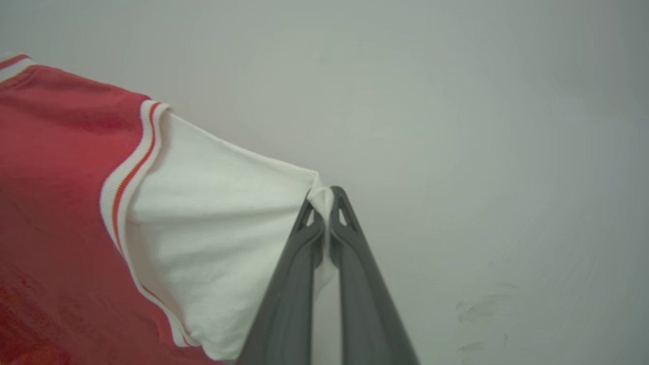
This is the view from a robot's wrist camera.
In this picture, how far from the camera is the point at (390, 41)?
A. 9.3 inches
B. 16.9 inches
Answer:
A
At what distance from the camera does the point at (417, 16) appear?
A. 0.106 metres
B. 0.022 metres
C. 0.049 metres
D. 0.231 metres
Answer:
D
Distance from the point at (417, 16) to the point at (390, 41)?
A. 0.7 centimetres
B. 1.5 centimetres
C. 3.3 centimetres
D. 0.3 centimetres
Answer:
C
